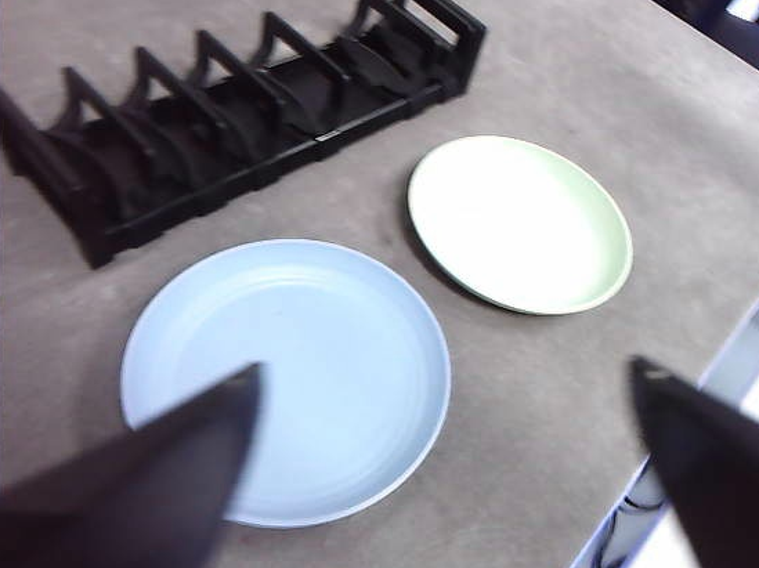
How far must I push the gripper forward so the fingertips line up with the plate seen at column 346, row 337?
11.0 inches.
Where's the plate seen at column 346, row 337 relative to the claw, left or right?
Left.
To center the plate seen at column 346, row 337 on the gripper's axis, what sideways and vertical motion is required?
Left by 2.8 inches / down by 5.5 inches.
